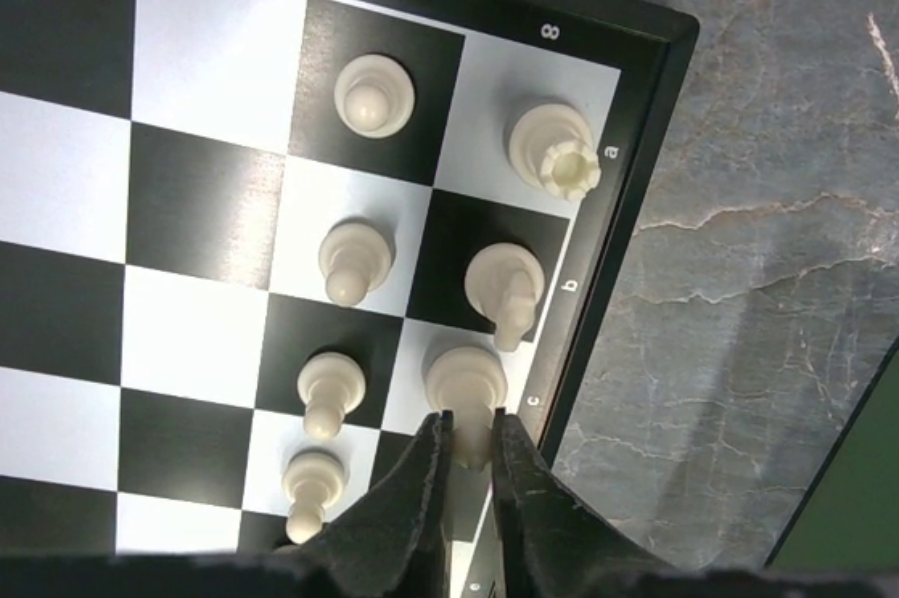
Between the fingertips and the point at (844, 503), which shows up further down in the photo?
the point at (844, 503)
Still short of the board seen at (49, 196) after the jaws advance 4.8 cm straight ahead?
nope
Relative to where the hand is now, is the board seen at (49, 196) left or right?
left
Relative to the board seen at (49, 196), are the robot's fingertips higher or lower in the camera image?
lower
